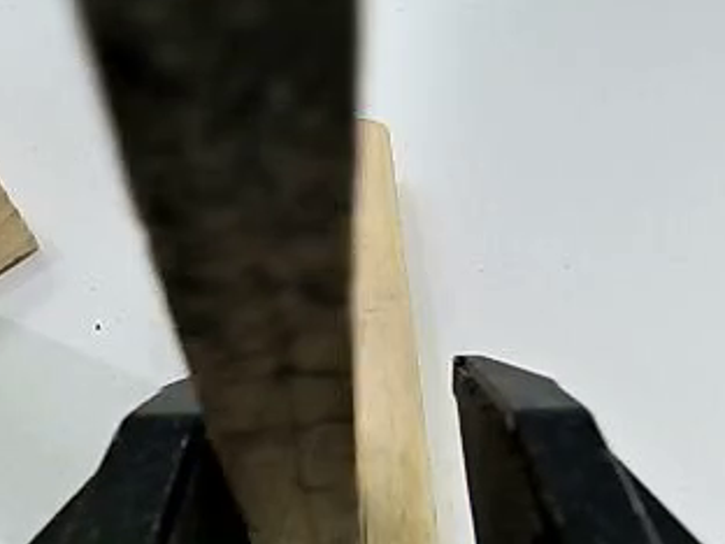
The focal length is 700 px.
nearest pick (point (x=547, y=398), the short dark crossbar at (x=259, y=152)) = the short dark crossbar at (x=259, y=152)
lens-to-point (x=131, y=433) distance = 7.2 centimetres
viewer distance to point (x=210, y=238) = 6.1 centimetres
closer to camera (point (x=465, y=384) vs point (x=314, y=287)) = point (x=314, y=287)
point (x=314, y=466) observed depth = 6.6 centimetres
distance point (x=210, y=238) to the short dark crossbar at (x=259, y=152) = 1.0 centimetres
